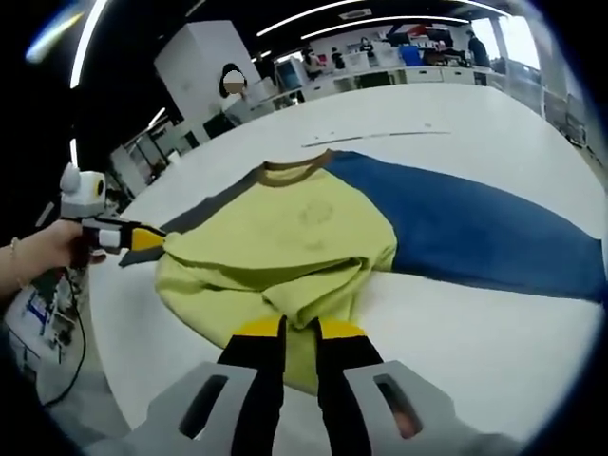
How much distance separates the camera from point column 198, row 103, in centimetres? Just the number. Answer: 229.4
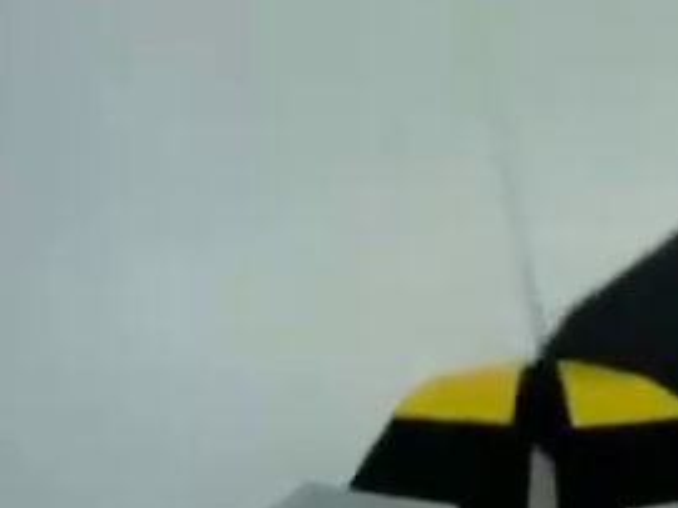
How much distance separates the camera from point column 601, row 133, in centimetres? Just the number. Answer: 14.4
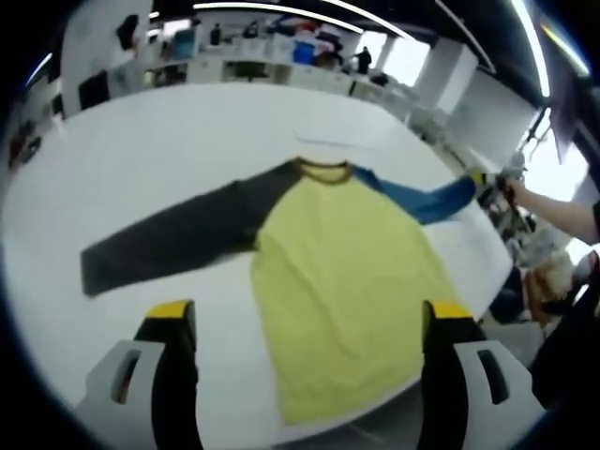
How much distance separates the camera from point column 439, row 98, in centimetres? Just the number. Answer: 287.1
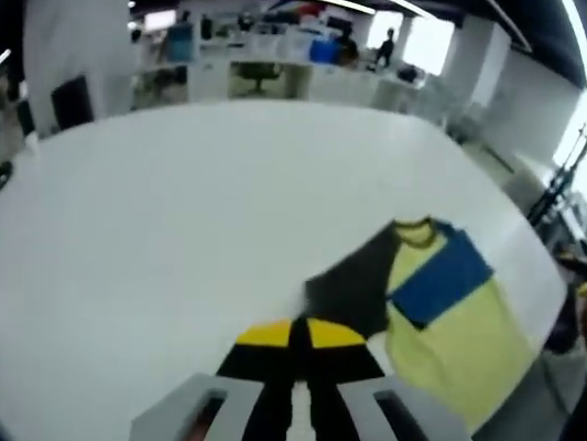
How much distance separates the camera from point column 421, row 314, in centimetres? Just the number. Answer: 32.2
